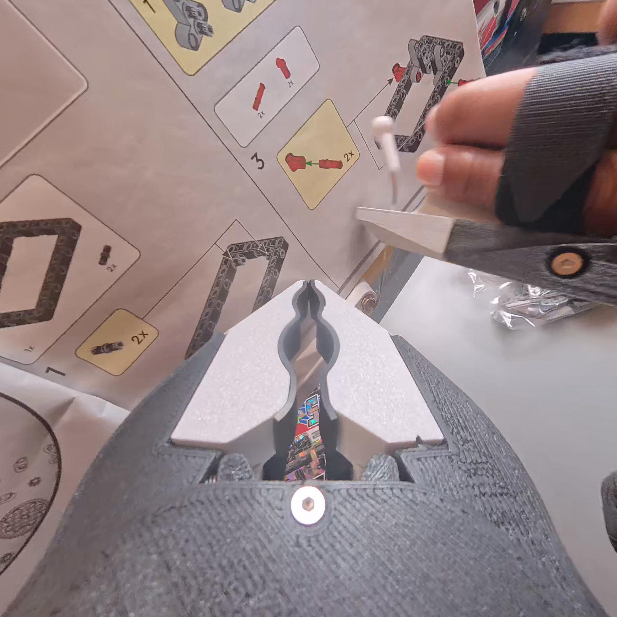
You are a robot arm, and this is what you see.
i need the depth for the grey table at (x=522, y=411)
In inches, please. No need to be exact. 10 in.
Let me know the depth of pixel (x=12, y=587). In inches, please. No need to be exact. 4 in.
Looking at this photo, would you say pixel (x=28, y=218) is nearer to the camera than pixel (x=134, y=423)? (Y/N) N.
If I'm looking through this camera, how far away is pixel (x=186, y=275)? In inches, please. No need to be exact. 5 in.
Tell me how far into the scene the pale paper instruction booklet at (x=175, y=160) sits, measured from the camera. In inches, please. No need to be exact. 4 in.
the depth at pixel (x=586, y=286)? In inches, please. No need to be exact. 3 in.
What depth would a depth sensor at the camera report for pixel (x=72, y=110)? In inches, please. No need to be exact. 3 in.
